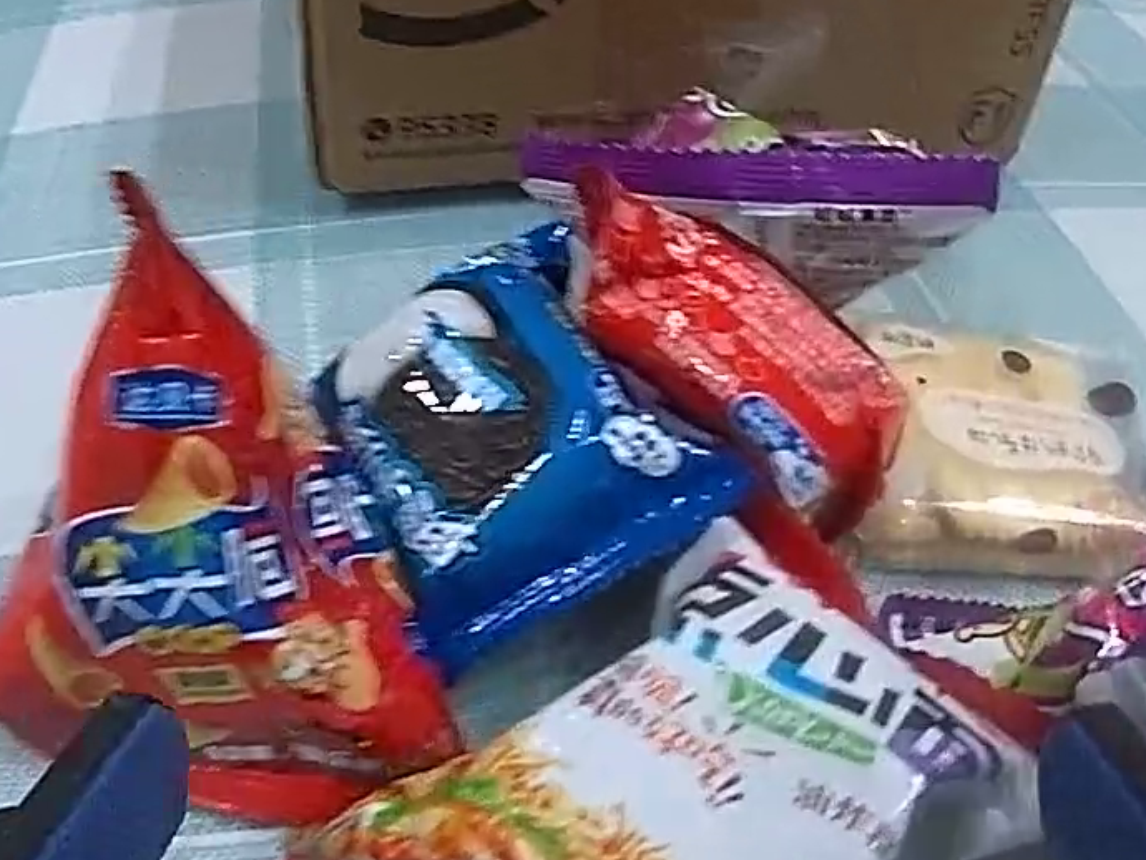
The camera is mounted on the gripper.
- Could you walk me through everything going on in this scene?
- Several brightly coloured packaged foods are piled on a pale blue and white checked surface, including red packs, a blue pack with a dark round cookie on it, a white pack with food pictured on it and a clear-wrapped pale item with dark spots. A brown cardboard box stands behind them, next to a pack with a purple edge. The dark blue tips of a gripper show at the lower left and right edges.
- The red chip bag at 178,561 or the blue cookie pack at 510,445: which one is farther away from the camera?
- The blue cookie pack
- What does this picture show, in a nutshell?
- It shows an assortment of colourful snack packages lying on a checked surface in front of a cardboard box, seen from between the tips of a gripper.
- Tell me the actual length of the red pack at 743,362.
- Approximately 8.0 centimetres
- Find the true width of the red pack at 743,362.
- Approximately 3.6 centimetres
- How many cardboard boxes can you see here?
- Just one
